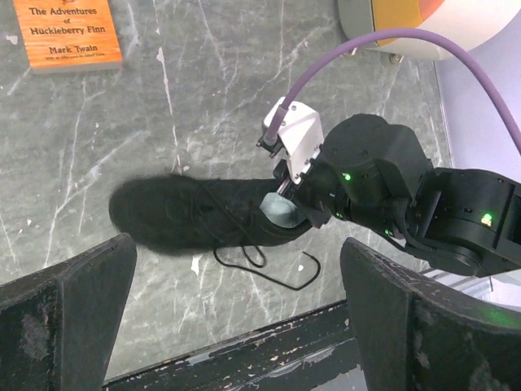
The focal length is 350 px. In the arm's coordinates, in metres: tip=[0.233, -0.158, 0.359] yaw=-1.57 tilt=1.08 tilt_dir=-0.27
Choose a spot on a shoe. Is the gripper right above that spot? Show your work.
Shoe: pixel (184, 215)
Where the gripper would land: (126, 239)
Gap right in the picture ~ 0.076 m
Gap up in the picture ~ 0.035 m
Picture right, in the arm's axes = (cos(yaw), sin(yaw)) = (cos(-1.57), sin(-1.57)) = (0.001, -1.000)
Picture up, in the arm's axes = (-sin(yaw), cos(yaw)) = (1.000, 0.001)
Move = gap right * picture right + gap up * picture up = 0.076 * (0.001, -1.000) + 0.035 * (1.000, 0.001) = (0.035, -0.076) m
Goal = tip + move = (0.233, -0.158) + (0.035, -0.076) = (0.268, -0.234) m
Distance to move = sqrt(0.035**2 + (-0.076)**2) = 0.084 m
Lined up (within 0.02 m)? 0.084 >= 0.02, so no
